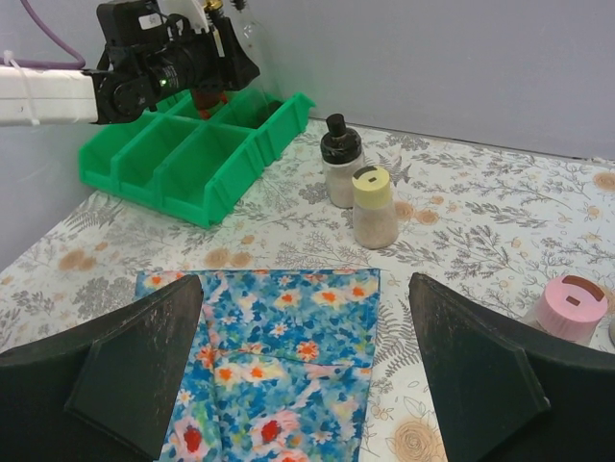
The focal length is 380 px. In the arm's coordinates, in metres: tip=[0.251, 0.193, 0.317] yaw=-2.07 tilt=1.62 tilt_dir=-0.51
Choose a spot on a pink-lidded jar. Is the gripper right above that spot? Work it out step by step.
Pink-lidded jar: pixel (571, 307)
Spot straight below the gripper: (372, 461)
Offset right in the image ~ 0.186 m
Offset up in the image ~ 0.084 m
Image right, in the arm's axes = (cos(yaw), sin(yaw)) = (cos(-2.07), sin(-2.07)) = (-0.479, -0.878)
Image up, in the arm's axes = (-sin(yaw), cos(yaw)) = (0.878, -0.479)
Move = offset right * image right + offset up * image up = 0.186 * (-0.479, -0.878) + 0.084 * (0.878, -0.479) = (-0.015, -0.204) m
Target = tip + move = (0.251, 0.193) + (-0.015, -0.204) = (0.236, -0.011) m
Distance to move = sqrt((-0.015)**2 + (-0.204)**2) = 0.205 m
Lined up (within 0.02 m)? 0.205 >= 0.02, so no
